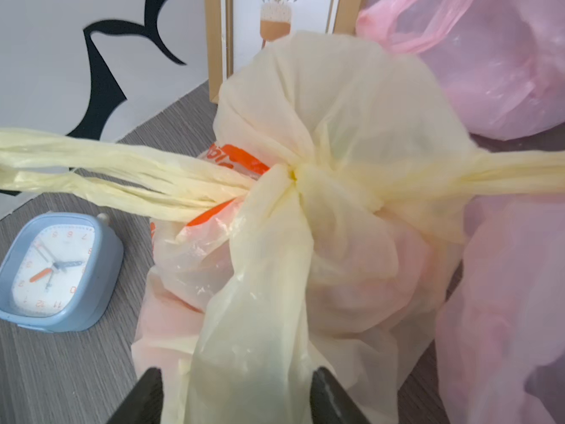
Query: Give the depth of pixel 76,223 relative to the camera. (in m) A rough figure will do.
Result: 0.23 m
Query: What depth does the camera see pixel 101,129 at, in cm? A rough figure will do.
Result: 35 cm
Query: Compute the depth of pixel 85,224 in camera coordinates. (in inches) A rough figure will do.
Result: 9 in
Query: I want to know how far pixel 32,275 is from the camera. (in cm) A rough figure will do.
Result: 22 cm
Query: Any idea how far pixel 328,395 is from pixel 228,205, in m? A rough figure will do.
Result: 0.08 m
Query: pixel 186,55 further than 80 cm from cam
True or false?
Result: False
